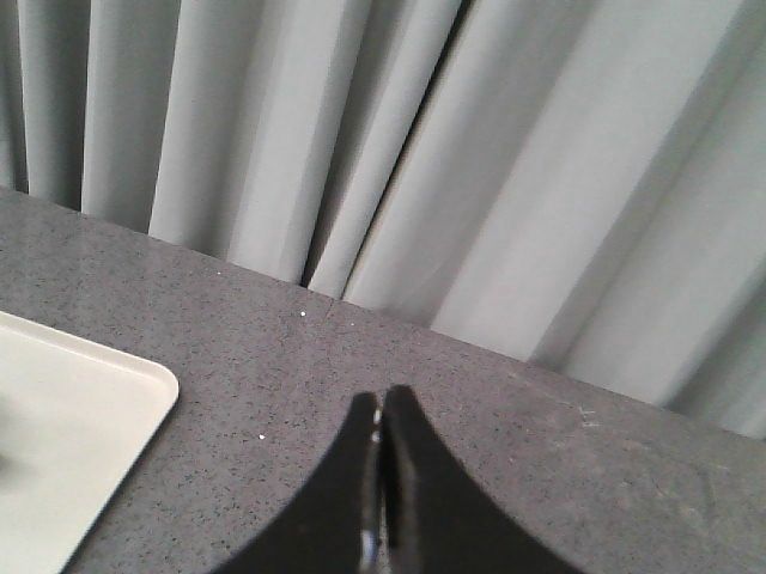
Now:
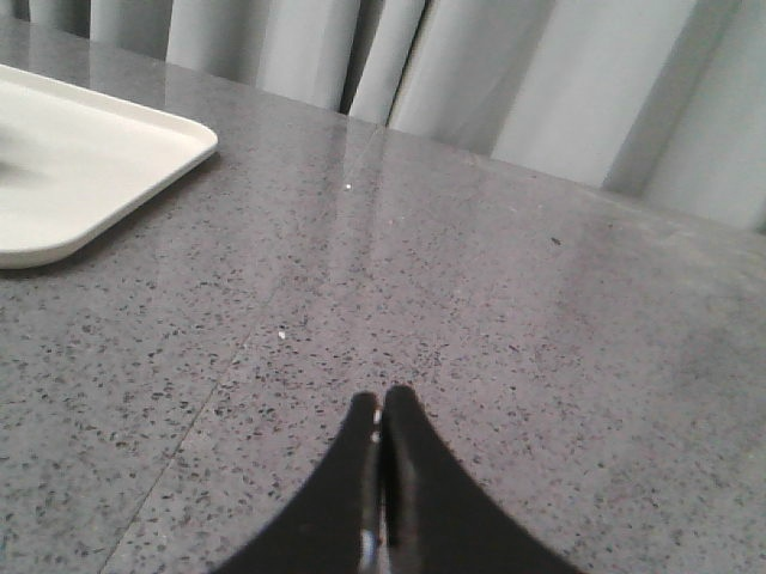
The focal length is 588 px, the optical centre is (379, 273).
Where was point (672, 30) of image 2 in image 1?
[585, 251]
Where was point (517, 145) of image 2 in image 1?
[458, 313]
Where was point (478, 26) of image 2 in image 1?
[421, 230]
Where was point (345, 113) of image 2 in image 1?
[305, 286]
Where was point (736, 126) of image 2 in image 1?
[645, 317]
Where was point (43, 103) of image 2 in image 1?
[37, 349]
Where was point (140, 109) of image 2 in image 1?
[118, 353]
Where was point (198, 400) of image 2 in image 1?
out of view
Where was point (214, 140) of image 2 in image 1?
[176, 385]
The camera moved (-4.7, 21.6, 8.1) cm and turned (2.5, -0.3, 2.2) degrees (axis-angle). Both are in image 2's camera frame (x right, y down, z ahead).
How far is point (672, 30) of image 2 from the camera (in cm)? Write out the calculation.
Same point in image 1: (585, 251)
Lens distortion: small
Without the rotation = (585, 251) rotated by (-2.5, 0.3, -2.2) degrees = (588, 269)
Parallax in y = 269 - 30 = 239 px
Pixels from centre = 269 - 273 = -4 px
Depth = (focal length * move down - pixels from centre * move ahead) / parallax = (588 * 21.6 - (-4) * 8.1) / 239 = (12700.8 - (-32.4)) / 239 = 12733.2 / 239 = 53.3 cm
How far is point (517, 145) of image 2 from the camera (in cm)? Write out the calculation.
Same point in image 1: (458, 313)
Lens distortion: small
Without the rotation = (458, 313) rotated by (-2.5, 0.3, -2.2) degrees = (463, 336)
Parallax in y = 336 - 145 = 191 px
Pixels from centre = 336 - 273 = 63 px
Depth = (focal length * move down - pixels from centre * move ahead) / parallax = (588 * 21.6 - 63 * 8.1) / 191 = (12700.8 - 510.3) / 191 = 12190.5 / 191 = 63.8 cm
